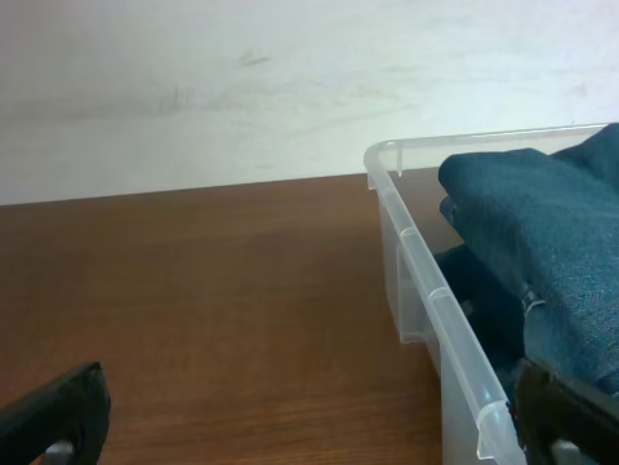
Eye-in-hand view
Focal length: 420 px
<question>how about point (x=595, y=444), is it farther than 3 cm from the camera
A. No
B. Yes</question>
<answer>B</answer>
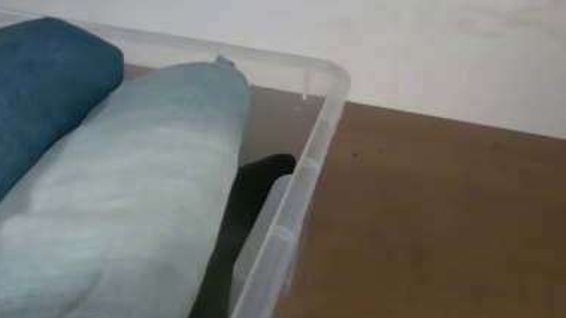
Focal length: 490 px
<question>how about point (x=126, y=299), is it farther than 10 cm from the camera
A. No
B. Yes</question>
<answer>B</answer>
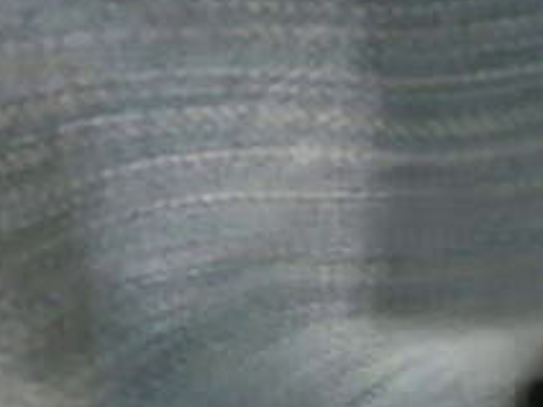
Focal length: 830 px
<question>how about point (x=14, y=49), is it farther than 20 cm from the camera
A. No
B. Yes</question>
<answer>A</answer>
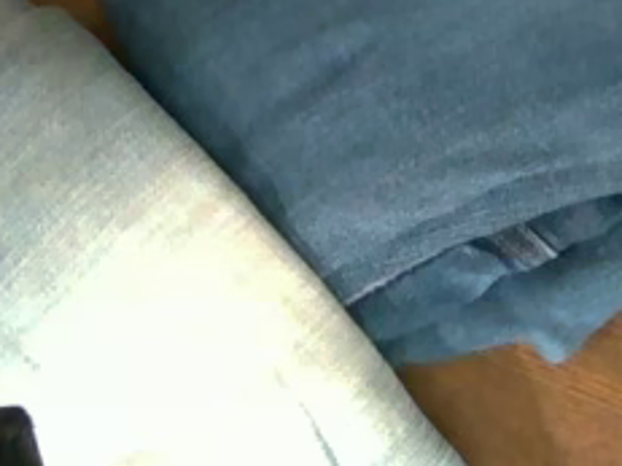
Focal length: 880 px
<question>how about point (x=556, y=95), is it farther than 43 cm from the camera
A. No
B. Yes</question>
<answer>A</answer>
